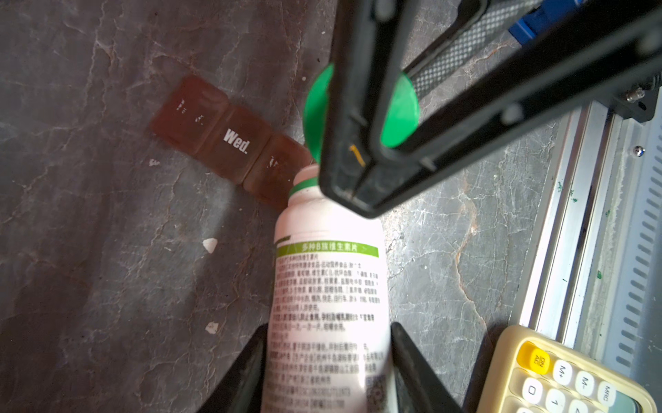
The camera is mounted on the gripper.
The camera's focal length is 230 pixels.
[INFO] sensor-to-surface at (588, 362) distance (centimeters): 17
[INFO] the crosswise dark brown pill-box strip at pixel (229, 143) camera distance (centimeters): 13
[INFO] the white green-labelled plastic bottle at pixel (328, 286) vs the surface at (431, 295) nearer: white green-labelled plastic bottle at pixel (328, 286)
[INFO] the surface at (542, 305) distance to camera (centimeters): 20
